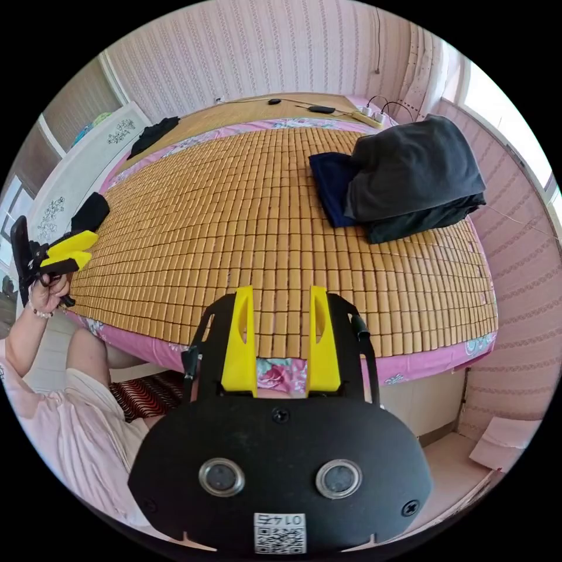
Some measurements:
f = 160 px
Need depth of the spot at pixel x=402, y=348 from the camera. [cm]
27.3cm.
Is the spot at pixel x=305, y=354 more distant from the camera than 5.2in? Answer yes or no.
Yes.
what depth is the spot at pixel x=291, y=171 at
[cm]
45.4cm.
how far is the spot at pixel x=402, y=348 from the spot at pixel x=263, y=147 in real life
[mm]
809mm.
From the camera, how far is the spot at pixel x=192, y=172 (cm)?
53.1cm.
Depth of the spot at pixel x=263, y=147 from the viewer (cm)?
52.6cm.
